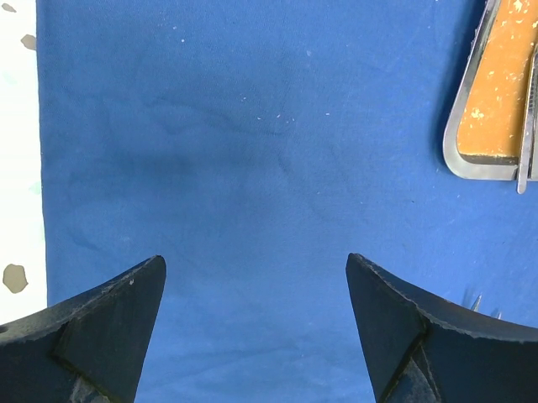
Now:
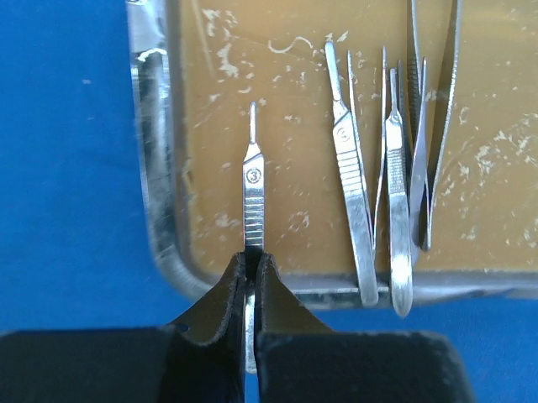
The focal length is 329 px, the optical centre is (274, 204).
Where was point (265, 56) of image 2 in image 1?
out of view
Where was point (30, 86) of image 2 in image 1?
out of view
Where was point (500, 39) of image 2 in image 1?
out of view
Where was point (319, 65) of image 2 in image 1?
out of view
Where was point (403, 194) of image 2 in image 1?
out of view
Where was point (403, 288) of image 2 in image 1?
out of view
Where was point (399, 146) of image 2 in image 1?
out of view
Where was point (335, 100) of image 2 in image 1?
out of view
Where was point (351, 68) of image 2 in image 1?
out of view
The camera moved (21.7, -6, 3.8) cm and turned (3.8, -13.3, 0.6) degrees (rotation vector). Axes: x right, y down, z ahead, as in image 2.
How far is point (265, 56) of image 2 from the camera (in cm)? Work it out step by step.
In image 1: out of view, so can't triangulate
Estimated depth ≈ 13.4 cm
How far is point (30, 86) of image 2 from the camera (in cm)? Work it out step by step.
In image 1: out of view, so can't triangulate
Estimated depth ≈ 13.5 cm
